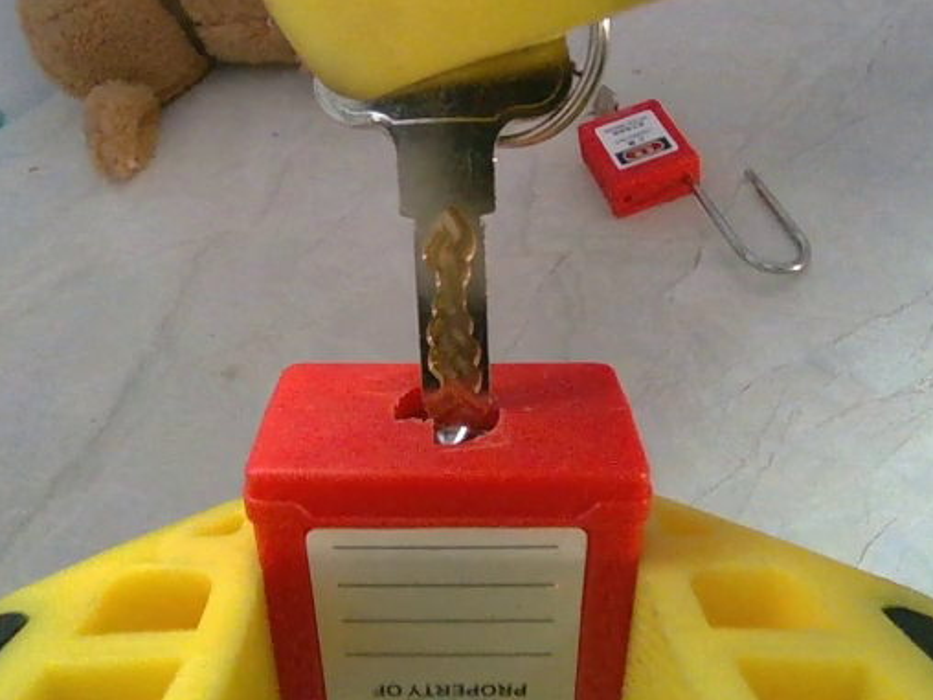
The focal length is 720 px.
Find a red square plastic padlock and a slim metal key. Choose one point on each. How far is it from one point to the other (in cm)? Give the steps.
Red square plastic padlock: pixel (458, 572), depth ≈ 6.8 cm
Slim metal key: pixel (445, 124), depth ≈ 6.9 cm
Offset in the image plane ≈ 4.2 cm
Depth offset = 6.9 - 6.8 = 0.1 cm
Straight-line distance = sqrt(offset in the image plane^2 + depth offset^2) = sqrt(4.2^2 + 0.1^2) = 4.2 cm
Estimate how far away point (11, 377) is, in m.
0.35
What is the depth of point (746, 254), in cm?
27.9
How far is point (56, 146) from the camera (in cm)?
48.5
